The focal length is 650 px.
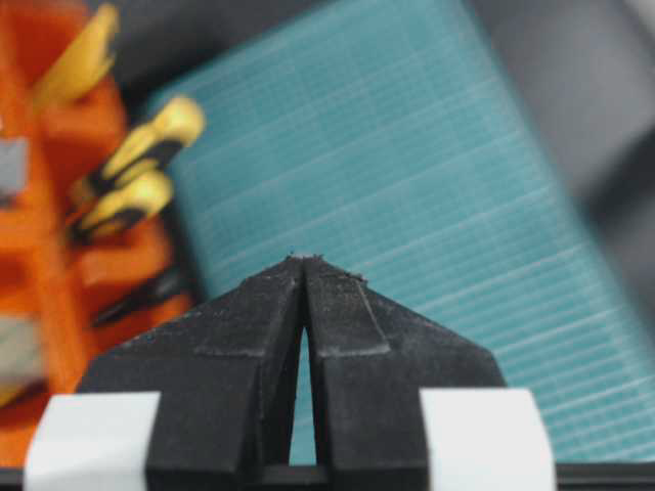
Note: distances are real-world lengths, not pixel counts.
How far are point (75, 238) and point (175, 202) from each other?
0.606 ft

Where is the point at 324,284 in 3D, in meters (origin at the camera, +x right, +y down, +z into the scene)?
(0.002, 0.008, 0.120)

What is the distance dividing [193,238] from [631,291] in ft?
1.266

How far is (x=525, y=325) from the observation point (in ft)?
1.559

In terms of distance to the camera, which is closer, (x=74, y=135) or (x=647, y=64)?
(x=74, y=135)

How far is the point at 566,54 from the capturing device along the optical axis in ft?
1.925

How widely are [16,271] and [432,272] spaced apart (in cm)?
29.8

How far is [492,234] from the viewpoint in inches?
19.57

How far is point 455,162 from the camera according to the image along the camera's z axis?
51.9cm

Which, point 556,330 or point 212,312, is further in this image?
point 556,330

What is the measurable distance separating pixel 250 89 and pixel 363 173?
141mm

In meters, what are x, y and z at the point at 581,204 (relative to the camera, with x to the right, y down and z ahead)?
(0.237, -0.033, 0.578)

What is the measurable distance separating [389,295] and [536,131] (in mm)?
216

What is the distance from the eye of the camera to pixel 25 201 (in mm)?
344

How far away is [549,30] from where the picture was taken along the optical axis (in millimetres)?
591

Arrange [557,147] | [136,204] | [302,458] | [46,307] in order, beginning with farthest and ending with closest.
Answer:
[557,147] → [302,458] → [136,204] → [46,307]

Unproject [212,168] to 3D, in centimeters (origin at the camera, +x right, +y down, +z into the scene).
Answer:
(-9.4, -6.7, 59.2)

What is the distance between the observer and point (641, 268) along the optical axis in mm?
560

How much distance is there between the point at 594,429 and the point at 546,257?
12.4 cm

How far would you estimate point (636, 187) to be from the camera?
0.568m

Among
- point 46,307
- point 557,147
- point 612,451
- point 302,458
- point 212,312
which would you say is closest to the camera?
point 212,312

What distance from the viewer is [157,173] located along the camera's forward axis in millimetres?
402

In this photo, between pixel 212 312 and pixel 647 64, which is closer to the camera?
pixel 212 312
